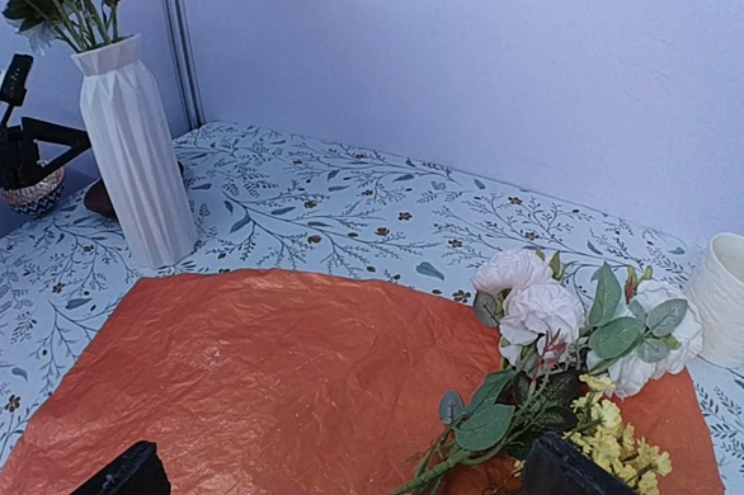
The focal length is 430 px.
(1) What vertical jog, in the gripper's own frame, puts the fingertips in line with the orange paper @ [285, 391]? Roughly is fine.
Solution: Down 13 centimeters.
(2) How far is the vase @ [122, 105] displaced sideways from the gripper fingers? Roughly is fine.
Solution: Left 20 centimeters.
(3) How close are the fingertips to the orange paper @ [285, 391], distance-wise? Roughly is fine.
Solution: 21 centimeters.
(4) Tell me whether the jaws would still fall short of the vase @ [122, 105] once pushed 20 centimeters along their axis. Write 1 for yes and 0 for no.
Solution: 1
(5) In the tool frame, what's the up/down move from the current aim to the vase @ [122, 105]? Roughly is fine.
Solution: Up 6 centimeters.
